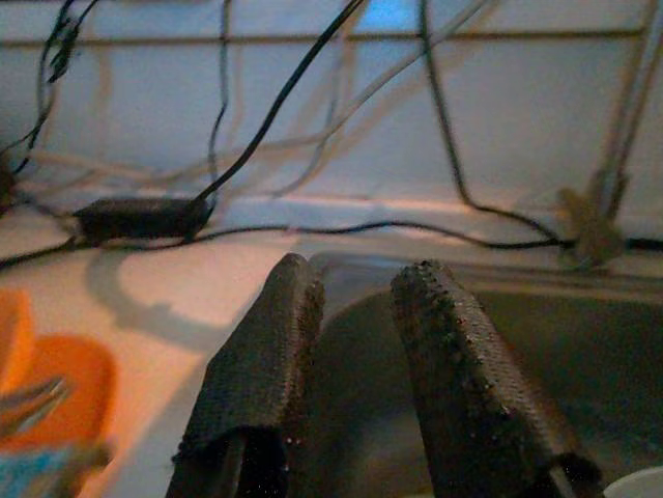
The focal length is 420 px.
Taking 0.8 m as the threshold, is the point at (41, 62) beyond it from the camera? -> no
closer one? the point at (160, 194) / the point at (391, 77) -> the point at (391, 77)
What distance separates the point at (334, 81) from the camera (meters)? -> 0.399 m
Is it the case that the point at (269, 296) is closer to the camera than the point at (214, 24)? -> yes
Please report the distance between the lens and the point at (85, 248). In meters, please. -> 0.435 m
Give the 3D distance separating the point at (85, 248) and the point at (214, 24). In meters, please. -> 0.264 m
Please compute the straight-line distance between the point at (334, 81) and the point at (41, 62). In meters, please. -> 0.325 m
